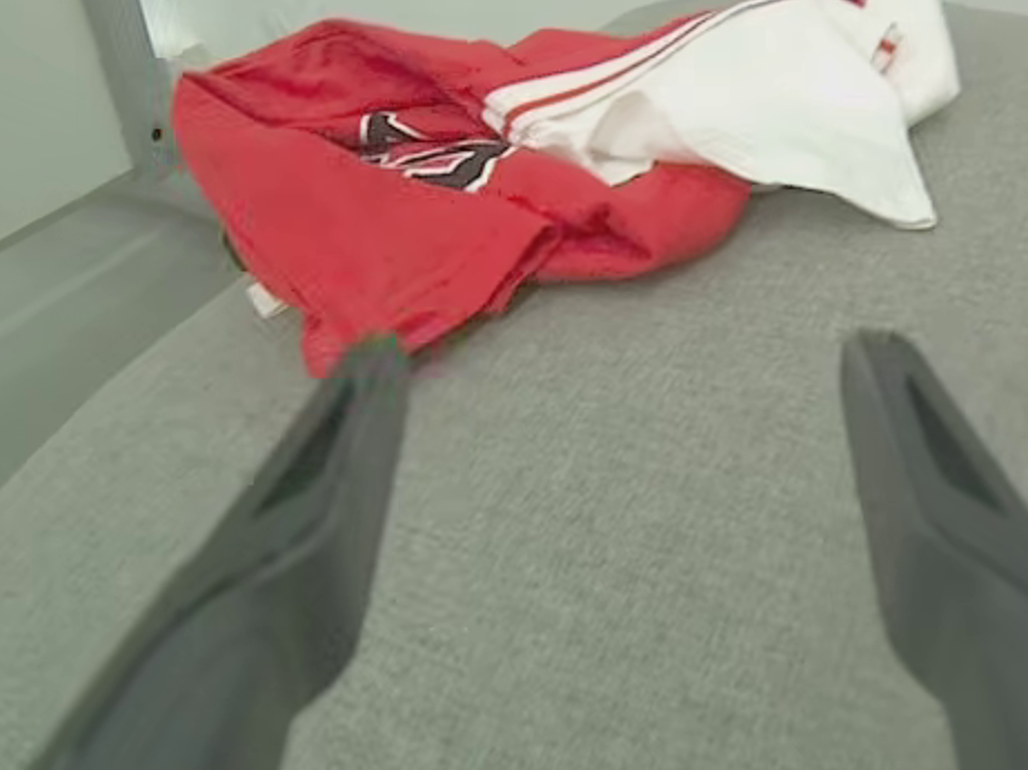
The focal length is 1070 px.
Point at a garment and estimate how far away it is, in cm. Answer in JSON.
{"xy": [406, 203], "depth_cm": 31.3}
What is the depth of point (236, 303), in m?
0.350
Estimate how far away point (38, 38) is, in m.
0.835
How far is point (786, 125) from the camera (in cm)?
34.0
